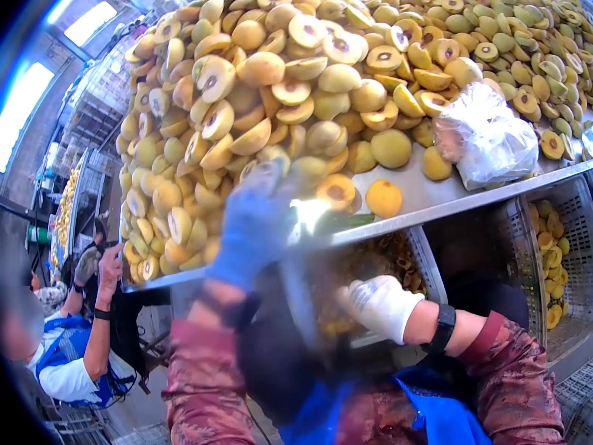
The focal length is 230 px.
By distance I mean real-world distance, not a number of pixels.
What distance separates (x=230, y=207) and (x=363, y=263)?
468 millimetres

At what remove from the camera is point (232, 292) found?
255 mm

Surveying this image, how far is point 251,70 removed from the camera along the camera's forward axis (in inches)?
11.13

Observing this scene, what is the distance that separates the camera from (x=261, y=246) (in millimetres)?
262

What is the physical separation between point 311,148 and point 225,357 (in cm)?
33.1

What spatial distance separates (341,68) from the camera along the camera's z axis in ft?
0.975

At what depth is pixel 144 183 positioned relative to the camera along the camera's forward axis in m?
0.421

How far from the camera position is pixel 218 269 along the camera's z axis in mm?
263

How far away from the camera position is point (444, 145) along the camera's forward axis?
0.298m

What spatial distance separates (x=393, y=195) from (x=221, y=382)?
0.371 m

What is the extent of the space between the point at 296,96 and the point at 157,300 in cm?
86.5

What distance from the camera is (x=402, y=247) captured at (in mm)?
587

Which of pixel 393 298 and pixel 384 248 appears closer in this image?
pixel 393 298

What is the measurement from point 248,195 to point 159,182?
31.3cm

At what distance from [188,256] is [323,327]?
15.10 inches

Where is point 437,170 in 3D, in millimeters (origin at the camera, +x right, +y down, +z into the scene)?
(241, -93, 331)

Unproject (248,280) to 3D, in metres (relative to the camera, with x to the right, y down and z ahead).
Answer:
(-0.058, 0.067, 0.262)

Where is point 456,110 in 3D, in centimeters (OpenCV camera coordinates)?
(22.4, -16.7, 24.0)

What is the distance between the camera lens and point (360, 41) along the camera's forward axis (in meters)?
0.301

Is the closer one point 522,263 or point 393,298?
point 393,298
